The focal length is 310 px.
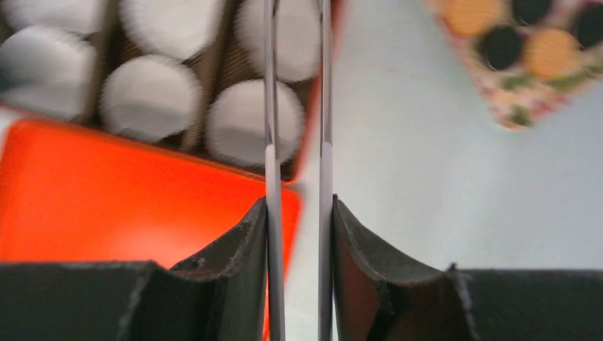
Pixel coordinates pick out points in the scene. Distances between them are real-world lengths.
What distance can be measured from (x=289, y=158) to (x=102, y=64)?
0.642 feet

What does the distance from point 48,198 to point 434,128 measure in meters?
0.43

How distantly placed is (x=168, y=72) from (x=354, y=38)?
196 millimetres

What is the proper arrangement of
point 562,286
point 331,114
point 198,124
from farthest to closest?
point 331,114, point 198,124, point 562,286

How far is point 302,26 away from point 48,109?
0.902 ft

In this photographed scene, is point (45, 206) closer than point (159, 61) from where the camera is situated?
No

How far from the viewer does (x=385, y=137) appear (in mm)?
334

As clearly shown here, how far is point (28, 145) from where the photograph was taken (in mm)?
329

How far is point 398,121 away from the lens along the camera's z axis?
333 mm

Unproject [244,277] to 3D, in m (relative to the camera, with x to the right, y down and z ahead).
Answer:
(-0.012, 0.022, 0.064)

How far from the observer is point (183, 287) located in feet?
0.13

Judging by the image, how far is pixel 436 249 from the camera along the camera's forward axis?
345mm

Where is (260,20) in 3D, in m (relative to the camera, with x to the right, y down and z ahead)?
(-0.043, -0.149, 0.304)

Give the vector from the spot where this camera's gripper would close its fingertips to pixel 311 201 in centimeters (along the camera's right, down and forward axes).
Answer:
(0.9, 1.7, 19.0)

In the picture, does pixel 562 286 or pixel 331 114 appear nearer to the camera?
pixel 562 286

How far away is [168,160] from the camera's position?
332 millimetres

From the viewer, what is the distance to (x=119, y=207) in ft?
1.10

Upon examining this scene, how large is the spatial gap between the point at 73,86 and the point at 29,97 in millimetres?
41

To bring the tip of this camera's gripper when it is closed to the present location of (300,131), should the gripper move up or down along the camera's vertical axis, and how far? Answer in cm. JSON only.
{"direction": "up", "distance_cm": 5.7}

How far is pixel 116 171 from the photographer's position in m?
0.33

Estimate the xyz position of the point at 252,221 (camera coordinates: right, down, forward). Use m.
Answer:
(-0.018, 0.018, 0.110)

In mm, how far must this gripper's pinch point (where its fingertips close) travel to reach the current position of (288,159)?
171

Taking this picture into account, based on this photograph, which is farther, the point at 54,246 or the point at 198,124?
the point at 54,246

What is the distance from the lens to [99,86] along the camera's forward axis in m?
0.28

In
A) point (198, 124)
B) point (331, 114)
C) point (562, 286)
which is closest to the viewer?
point (562, 286)

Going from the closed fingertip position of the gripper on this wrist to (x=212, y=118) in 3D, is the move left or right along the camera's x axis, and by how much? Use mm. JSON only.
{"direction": "left", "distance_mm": 90}

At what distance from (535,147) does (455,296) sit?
38.9cm
